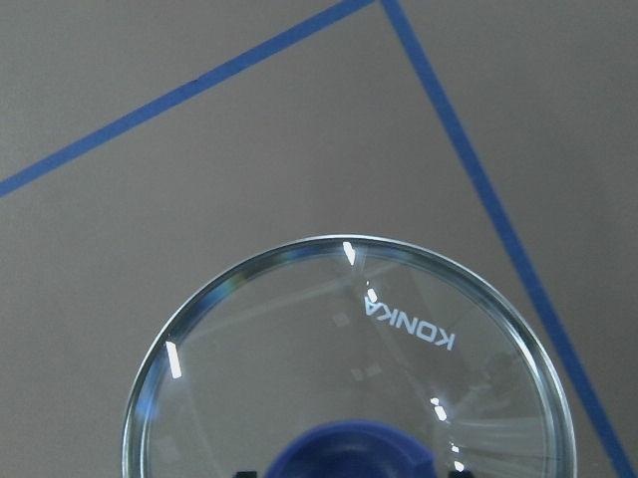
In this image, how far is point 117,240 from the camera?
0.285m

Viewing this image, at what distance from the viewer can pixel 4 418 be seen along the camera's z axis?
0.291 metres

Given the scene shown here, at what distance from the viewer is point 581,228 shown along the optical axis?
0.843 feet

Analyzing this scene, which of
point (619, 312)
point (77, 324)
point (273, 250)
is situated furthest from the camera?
point (77, 324)

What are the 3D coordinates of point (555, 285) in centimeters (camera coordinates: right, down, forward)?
(13.2, 2.5, 25.8)

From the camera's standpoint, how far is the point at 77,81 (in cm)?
29.0

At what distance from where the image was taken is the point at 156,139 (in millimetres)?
284

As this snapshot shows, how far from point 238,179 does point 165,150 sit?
1.93 inches

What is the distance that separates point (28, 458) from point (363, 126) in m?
0.292

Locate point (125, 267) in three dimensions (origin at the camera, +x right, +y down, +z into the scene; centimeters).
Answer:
(-11.9, 1.6, 28.4)

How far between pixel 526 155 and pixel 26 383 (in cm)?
33.3

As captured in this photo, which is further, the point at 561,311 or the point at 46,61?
the point at 46,61

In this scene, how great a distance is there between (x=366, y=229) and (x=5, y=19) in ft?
0.880

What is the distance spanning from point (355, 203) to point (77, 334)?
0.623 feet

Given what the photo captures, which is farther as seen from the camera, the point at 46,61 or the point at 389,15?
the point at 46,61

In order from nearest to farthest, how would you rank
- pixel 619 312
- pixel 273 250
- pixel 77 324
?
pixel 273 250 < pixel 619 312 < pixel 77 324

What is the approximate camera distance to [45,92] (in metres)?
0.292

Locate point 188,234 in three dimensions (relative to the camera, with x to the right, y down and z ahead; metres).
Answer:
(-0.079, -0.004, 0.281)

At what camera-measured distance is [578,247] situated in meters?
0.257

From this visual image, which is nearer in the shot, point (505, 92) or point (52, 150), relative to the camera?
point (505, 92)

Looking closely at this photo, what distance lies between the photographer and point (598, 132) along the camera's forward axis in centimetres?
25.7

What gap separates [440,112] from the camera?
0.266m

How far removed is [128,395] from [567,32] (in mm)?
335
